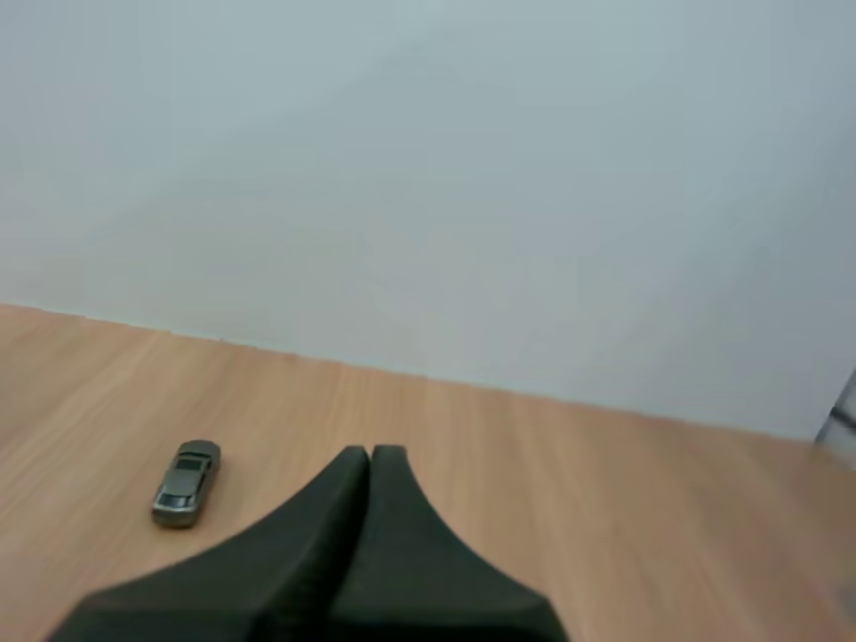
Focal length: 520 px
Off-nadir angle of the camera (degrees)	67
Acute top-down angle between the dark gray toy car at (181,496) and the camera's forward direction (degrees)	9
